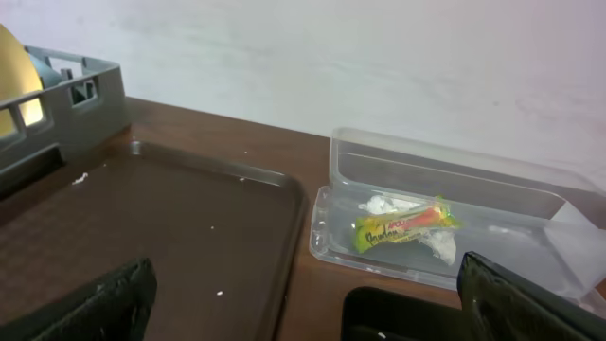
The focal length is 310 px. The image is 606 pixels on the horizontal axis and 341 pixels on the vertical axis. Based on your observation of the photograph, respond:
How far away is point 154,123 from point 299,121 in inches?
10.65

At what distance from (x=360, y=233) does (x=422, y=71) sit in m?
0.336

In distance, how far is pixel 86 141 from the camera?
43.4 cm

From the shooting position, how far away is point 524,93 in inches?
20.69

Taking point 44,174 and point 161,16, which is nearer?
point 44,174

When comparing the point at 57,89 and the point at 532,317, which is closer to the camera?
the point at 532,317

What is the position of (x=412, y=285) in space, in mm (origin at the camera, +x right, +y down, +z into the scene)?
(118, 122, 320)

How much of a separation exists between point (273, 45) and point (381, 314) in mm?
466

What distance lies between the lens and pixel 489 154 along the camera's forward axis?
0.583 m

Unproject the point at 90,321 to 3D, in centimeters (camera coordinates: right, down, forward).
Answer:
(-4.7, 3.4, 6.8)

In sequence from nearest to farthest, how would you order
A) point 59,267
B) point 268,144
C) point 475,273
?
point 475,273
point 59,267
point 268,144

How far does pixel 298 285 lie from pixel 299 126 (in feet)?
1.243

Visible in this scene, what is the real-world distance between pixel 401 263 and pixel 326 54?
378mm

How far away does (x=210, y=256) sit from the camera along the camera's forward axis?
0.312 m

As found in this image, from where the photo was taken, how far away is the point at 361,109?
584 mm

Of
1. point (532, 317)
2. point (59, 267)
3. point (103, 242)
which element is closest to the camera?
point (532, 317)

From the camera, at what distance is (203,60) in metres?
0.586

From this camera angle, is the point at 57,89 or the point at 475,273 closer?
the point at 475,273

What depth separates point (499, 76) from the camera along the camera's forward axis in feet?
1.701

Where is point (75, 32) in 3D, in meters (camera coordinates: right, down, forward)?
(-0.442, -0.268, 0.597)

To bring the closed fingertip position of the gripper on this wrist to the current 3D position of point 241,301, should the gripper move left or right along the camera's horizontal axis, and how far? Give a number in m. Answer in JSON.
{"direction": "left", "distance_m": 0.052}

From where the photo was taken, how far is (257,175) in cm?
44.8

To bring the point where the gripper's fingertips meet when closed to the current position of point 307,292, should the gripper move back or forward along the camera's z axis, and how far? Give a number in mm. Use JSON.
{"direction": "forward", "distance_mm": 200}

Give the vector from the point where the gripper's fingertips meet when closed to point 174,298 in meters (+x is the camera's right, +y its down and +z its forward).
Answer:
(-0.109, 0.078, 0.171)

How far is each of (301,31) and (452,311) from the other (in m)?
0.471

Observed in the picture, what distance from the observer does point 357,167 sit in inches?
16.62

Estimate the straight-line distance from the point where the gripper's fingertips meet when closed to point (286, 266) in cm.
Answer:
23.0
